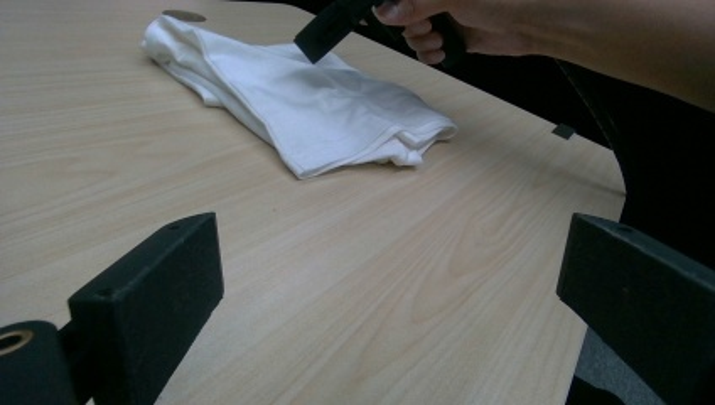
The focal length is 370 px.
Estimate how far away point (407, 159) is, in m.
0.27
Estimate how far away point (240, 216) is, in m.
0.20
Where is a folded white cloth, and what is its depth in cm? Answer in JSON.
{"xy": [322, 110], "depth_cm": 29.1}
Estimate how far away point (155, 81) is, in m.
0.30
